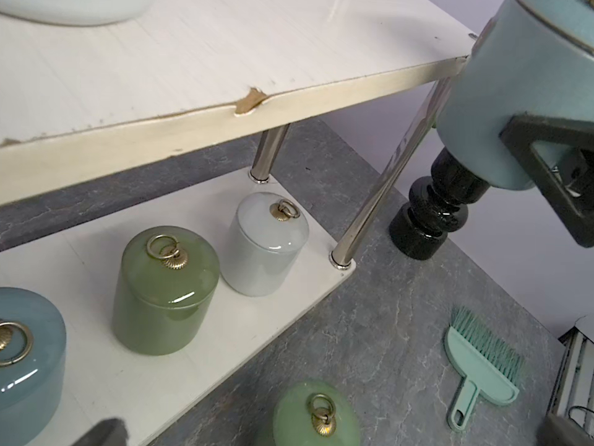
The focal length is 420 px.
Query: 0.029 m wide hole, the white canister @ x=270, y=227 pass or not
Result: No.
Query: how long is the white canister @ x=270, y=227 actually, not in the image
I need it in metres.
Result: About 0.098 m.
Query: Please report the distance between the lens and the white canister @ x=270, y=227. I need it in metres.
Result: About 0.392 m.
